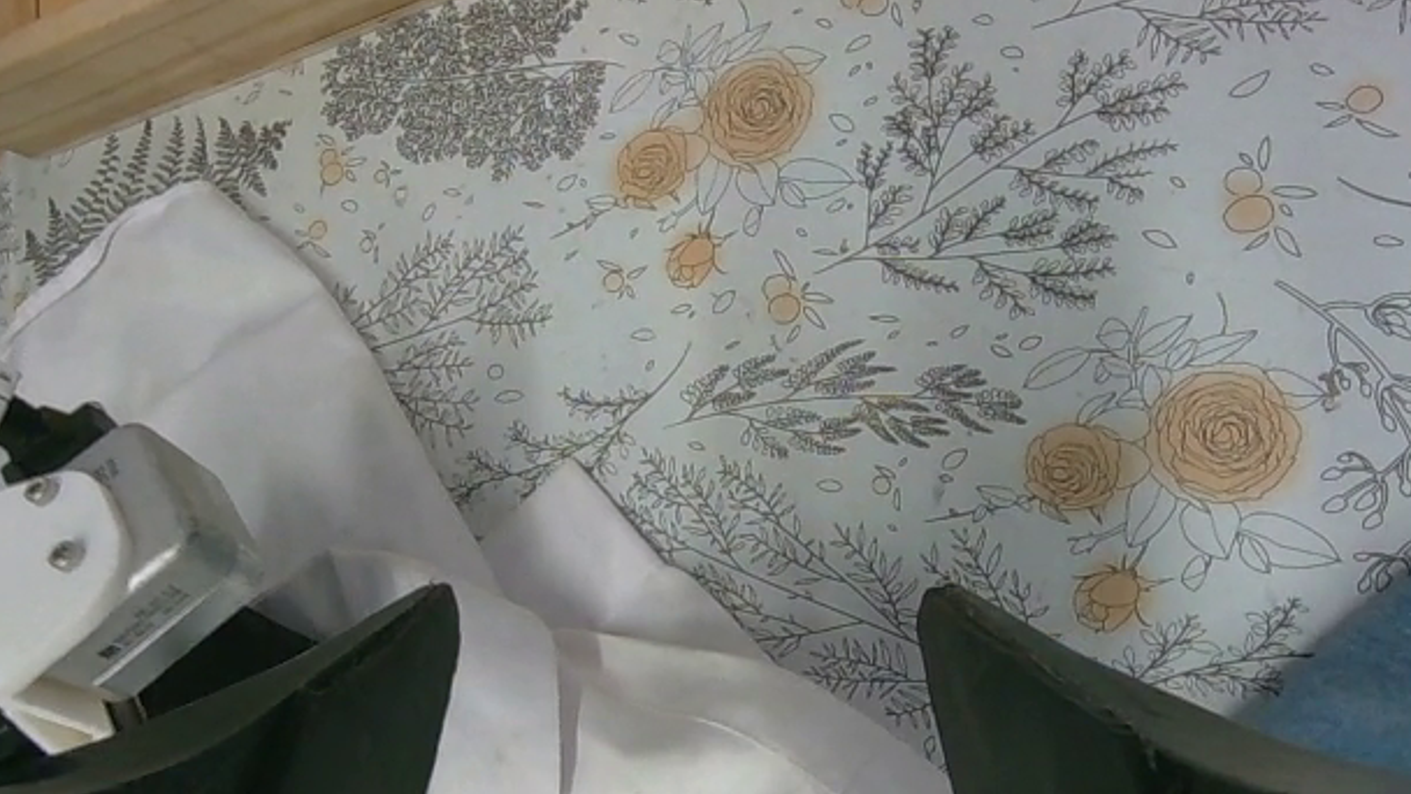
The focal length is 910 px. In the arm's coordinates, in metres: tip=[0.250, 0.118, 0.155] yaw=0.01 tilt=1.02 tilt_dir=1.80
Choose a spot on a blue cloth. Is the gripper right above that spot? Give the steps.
Blue cloth: pixel (1351, 704)
Spot straight below the gripper: (847, 602)
Gap right in the image ≈ 0.130 m
Gap up in the image ≈ -0.024 m
Image right, in the arm's axes = (cos(yaw), sin(yaw)) = (cos(0.01), sin(0.01)) = (1.000, 0.010)
Image up, in the arm's axes = (-sin(yaw), cos(yaw)) = (-0.010, 1.000)
Move = gap right × image right + gap up × image up = 0.130 × (1.000, 0.010) + (-0.024) × (-0.010, 1.000) = (0.130, -0.023) m
New position = tip + move = (0.250, 0.118) + (0.130, -0.023) = (0.380, 0.095) m
Length of the move = √(0.130² + (-0.023)²) = 0.132 m
Lined up (within 0.02 m)? 0.132 ≥ 0.02, so no
